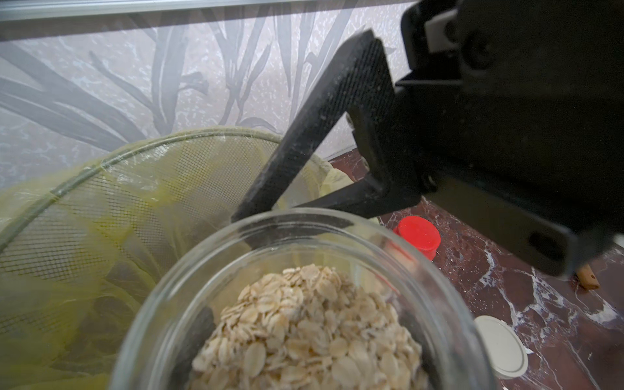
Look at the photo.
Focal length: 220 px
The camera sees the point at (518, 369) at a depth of 34.6 centimetres.
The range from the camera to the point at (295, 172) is 7.7 centimetres.
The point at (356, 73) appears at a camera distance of 6.9 centimetres.
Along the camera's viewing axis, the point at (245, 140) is 25.6 centimetres out.
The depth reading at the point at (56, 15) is 24.4 centimetres.
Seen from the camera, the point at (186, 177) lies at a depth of 26.8 centimetres.
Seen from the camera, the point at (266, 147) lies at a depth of 25.3 centimetres.
